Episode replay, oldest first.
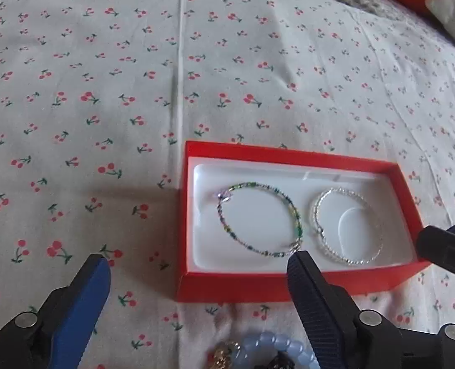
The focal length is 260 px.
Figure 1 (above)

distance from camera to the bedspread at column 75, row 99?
Depth: 25.4 centimetres.
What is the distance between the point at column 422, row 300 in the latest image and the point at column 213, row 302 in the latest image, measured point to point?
roughly 18.7 centimetres
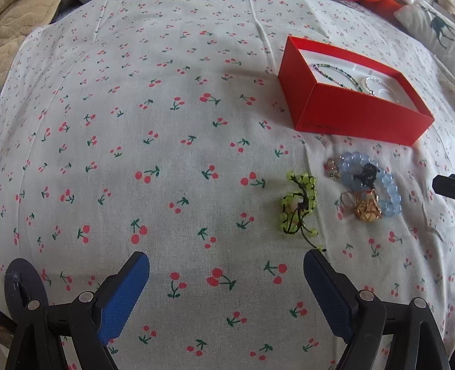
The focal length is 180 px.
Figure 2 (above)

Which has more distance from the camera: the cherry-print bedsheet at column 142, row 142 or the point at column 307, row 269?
The cherry-print bedsheet at column 142, row 142 is further.
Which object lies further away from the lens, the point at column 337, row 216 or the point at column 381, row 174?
The point at column 381, row 174, it's more distant.
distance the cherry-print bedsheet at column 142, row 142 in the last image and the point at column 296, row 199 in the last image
I get 13.0 centimetres.
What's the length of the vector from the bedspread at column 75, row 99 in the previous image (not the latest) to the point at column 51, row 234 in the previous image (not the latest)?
Approximately 13.6 centimetres.
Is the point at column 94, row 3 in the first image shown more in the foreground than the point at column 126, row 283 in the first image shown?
No
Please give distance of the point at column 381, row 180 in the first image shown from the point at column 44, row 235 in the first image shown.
About 26.4 centimetres.
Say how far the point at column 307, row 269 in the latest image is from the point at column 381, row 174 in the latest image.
14.8 centimetres
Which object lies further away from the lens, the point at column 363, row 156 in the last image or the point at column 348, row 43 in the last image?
The point at column 348, row 43 in the last image, I'd say.
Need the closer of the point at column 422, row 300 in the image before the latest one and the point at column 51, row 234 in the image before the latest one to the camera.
It looks like the point at column 51, row 234 in the image before the latest one is nearer.
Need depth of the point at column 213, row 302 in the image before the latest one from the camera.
Somewhere near 19.3 centimetres.
